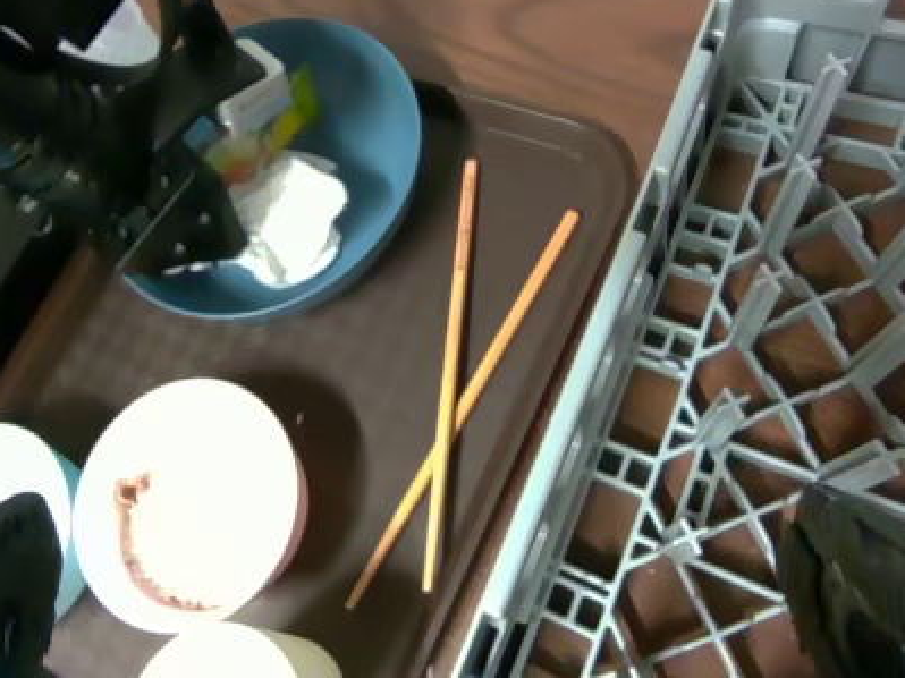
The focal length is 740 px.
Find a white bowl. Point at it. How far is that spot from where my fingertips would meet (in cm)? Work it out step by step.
Where the fingertips would meet: at (406, 554), depth ≈ 9.5 cm
White bowl: at (200, 434), depth ≈ 40.2 cm
Ahead = object depth - fingertip depth = 40.2 - 9.5 = 30.7 cm
Right of the fingertips ≈ -11.3 cm
Down from the fingertips ≈ 4.7 cm
Total distance = √(ahead² + right² + down²) = √(30.7² + (-11.3)² + 4.7²) = 33.0 cm
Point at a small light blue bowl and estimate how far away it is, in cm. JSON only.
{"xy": [361, 132], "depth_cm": 46.6}
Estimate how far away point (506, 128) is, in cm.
44.8
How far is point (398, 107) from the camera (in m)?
0.435
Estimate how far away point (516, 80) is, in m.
0.463
